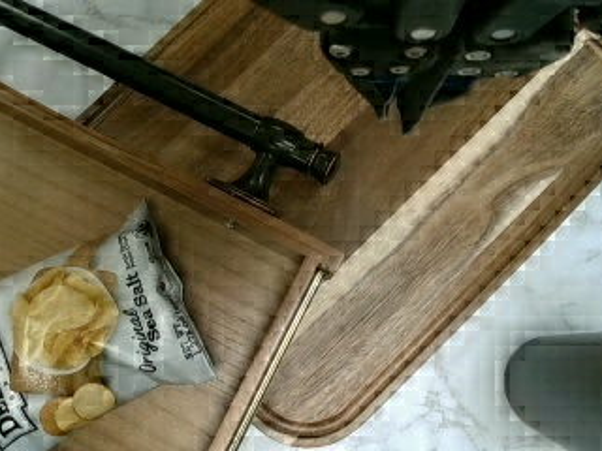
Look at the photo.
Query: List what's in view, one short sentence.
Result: A chip bag in a wooden drawer with a black handle, a wooden board, a black gripper, a rounded grey object and a marbled surface.
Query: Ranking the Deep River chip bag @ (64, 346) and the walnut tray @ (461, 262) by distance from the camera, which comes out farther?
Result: the walnut tray
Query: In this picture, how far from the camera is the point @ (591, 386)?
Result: 29.1 centimetres
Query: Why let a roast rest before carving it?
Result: Resting lets the juices settle back into the meat so fewer run out when it's cut.
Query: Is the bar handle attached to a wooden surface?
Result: Yes, it is.
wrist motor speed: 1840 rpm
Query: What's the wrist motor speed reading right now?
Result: 1840 rpm
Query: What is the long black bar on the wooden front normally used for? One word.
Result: Pulling
